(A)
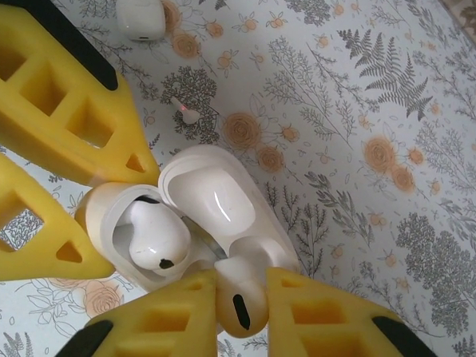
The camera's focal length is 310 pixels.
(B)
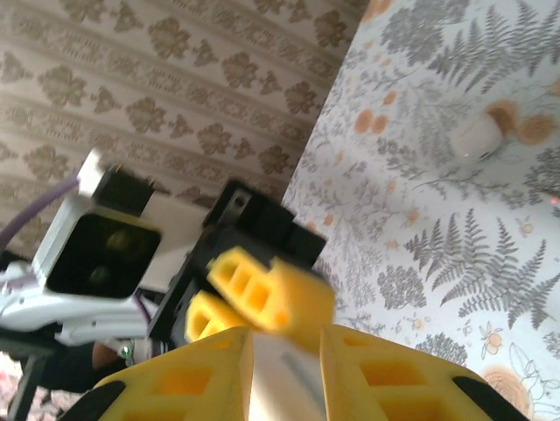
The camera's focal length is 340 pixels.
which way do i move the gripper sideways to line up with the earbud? right
